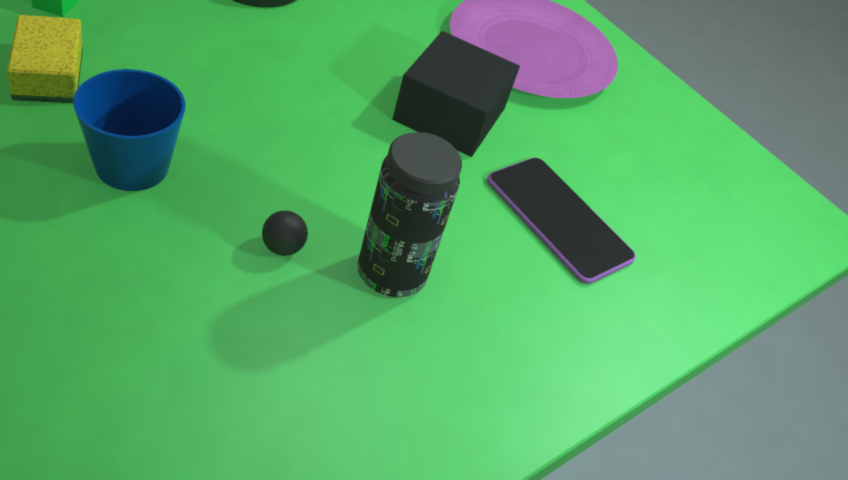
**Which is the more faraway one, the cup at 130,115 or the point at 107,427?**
It would be the cup at 130,115.

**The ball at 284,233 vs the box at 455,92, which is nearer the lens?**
The ball is closest.

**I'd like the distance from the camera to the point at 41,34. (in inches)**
Somewhere near 33.8 inches.

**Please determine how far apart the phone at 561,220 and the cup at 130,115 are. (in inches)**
About 16.6 inches, straight-line.

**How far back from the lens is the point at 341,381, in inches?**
Roughly 27.9 inches from the viewpoint.

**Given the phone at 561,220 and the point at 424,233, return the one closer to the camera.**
The point at 424,233, it seems.

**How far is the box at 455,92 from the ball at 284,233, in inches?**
I get 9.9 inches.

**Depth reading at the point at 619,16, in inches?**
Estimated at 95.6 inches.

